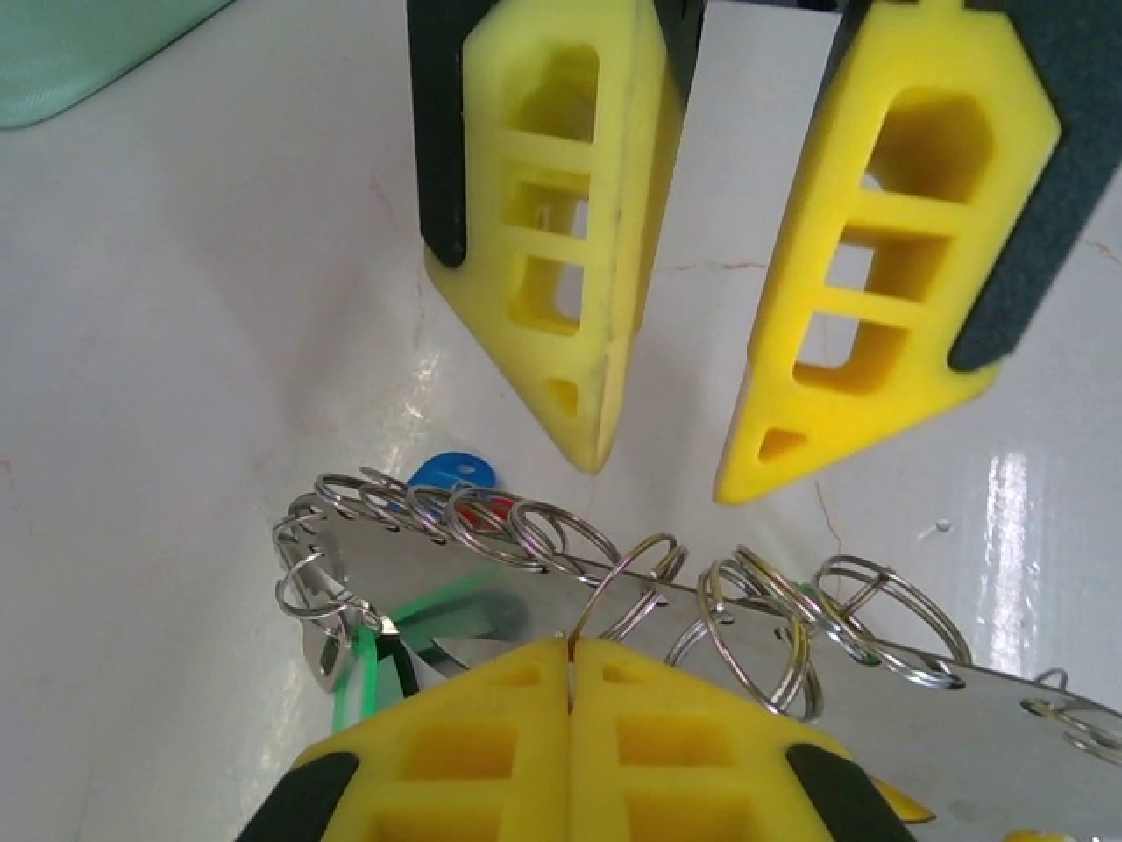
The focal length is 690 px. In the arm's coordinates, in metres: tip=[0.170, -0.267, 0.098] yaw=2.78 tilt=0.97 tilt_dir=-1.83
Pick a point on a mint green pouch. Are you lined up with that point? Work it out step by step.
Mint green pouch: pixel (63, 48)
Where the gripper would land if it went straight down: (630, 734)
Error right in the picture ≈ -0.237 m
Error up in the picture ≈ 0.288 m
Picture right, in the arm's axes = (cos(yaw), sin(yaw)) = (cos(2.78), sin(2.78)) = (-0.935, 0.354)
Picture up, in the arm's axes = (-sin(yaw), cos(yaw)) = (-0.354, -0.935)
Move = error right · picture right + error up · picture up = -0.237 · (-0.935, 0.354) + 0.288 · (-0.354, -0.935) = (0.120, -0.353) m
New position = tip + move = (0.170, -0.267) + (0.120, -0.353) = (0.290, -0.620) m
Distance to move = √(0.120² + (-0.353)²) = 0.373 m
Lined up (within 0.02 m)? 0.373 ≥ 0.02, so no
